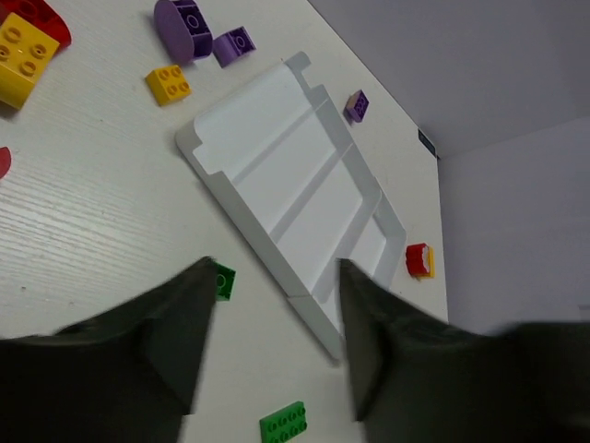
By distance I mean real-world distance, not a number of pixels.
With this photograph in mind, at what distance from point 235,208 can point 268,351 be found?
0.17 metres

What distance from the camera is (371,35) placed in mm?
680

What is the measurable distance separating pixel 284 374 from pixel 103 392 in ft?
1.30

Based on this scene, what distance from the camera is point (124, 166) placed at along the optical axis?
332 mm

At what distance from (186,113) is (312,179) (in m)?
0.21

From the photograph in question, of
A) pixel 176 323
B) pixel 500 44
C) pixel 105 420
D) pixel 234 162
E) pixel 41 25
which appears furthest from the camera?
pixel 500 44

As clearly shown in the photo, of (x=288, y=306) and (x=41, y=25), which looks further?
(x=288, y=306)

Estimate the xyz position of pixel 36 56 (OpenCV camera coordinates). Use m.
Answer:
(-0.181, -0.121, 0.257)

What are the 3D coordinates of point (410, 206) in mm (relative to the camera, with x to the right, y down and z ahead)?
(266, -41, 785)

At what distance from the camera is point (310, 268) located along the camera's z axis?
49.4 centimetres

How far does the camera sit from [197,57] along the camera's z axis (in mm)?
384

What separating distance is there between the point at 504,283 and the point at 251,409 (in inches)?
27.35

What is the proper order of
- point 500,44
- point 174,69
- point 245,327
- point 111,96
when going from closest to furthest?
point 111,96
point 174,69
point 245,327
point 500,44

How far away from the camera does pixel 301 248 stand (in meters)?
0.49

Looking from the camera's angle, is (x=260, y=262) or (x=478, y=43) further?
(x=478, y=43)

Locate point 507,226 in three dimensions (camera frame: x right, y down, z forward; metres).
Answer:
(0.524, 0.004, 0.857)

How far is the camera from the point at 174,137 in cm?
37.7

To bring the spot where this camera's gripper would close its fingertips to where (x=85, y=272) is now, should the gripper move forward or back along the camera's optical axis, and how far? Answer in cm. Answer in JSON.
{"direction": "forward", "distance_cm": 14.3}

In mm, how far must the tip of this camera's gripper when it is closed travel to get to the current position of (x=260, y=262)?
287

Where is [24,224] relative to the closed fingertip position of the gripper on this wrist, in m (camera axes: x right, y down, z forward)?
(-0.192, -0.017, 0.118)

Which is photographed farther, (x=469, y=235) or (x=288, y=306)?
(x=469, y=235)

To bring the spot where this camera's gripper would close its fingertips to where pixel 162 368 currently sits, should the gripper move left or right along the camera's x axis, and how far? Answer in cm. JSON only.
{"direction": "left", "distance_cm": 2.6}

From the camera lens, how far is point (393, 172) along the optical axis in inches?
29.61

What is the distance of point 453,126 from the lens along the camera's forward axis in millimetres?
906

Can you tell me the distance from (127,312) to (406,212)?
28.94 inches

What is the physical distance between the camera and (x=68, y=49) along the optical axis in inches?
12.34

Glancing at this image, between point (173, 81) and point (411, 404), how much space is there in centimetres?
37.8
